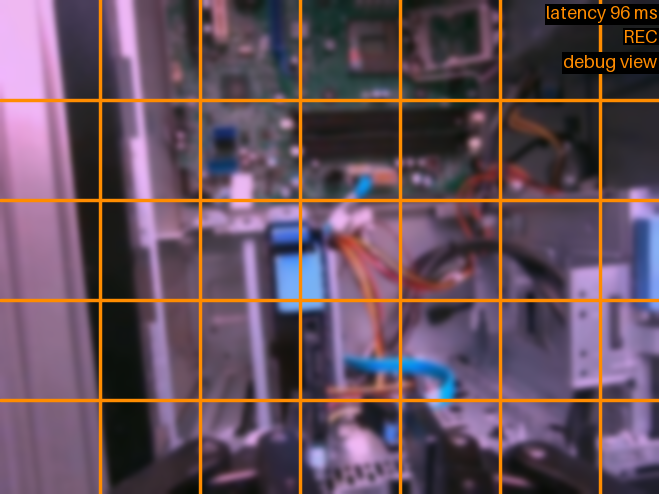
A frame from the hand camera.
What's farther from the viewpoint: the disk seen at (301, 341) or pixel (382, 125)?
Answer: pixel (382, 125)
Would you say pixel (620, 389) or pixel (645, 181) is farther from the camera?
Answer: pixel (645, 181)
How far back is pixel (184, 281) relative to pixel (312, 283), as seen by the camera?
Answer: ~13.8 centimetres
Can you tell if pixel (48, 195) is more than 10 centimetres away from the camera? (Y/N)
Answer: Y
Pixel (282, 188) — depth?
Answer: ~31.8 centimetres
